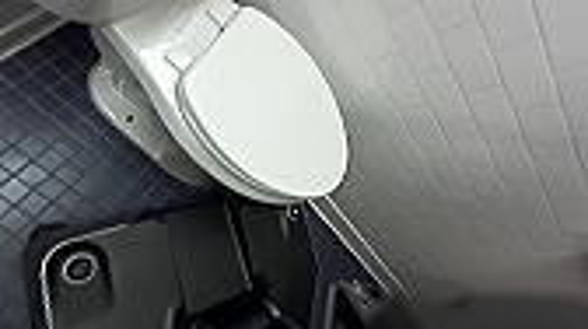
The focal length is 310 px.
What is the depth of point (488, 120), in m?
0.684
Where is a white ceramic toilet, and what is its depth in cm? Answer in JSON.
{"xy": [208, 85], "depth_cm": 58.1}
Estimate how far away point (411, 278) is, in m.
1.427
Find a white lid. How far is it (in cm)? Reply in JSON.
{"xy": [260, 106], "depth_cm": 65.2}
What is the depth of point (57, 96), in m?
0.812
